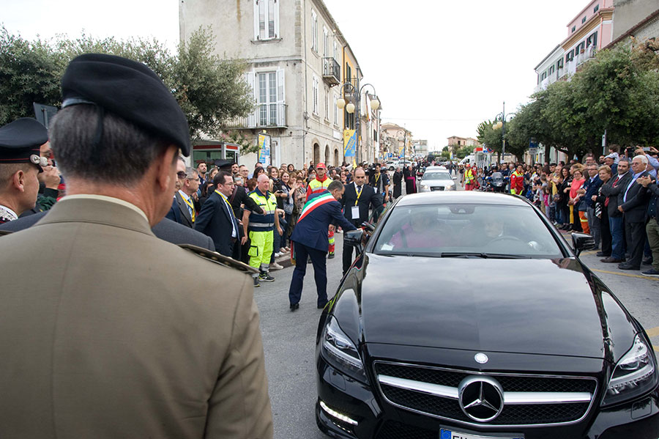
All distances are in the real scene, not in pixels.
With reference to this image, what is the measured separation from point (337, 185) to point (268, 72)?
63.2 ft

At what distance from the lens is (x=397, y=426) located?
2.49 m

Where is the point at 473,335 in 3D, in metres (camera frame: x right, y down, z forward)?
(0.84, 0.67, 2.59)

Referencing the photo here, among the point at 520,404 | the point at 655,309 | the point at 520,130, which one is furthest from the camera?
the point at 520,130

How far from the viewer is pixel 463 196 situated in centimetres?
486

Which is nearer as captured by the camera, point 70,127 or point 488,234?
point 70,127

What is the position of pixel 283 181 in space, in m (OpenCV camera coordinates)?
(-1.13, -0.94, 10.94)

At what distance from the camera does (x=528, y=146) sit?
3594 cm

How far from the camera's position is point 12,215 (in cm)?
266

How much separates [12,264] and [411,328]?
2248 millimetres

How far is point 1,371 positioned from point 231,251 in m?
5.61

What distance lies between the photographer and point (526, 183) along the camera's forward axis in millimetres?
20906

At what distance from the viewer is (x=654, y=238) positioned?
7.98 metres

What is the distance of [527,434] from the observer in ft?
7.66

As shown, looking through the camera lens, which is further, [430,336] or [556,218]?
[556,218]

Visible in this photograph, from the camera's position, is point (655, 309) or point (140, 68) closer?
point (140, 68)

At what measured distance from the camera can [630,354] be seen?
259cm

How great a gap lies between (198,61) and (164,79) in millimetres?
1472

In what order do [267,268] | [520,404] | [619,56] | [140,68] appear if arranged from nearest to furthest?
[140,68], [520,404], [267,268], [619,56]

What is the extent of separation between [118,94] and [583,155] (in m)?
33.8

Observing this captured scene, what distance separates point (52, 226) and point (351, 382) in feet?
7.02

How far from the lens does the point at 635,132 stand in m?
18.5

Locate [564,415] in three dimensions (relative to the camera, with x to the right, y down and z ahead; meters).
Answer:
(1.26, 1.05, 2.38)
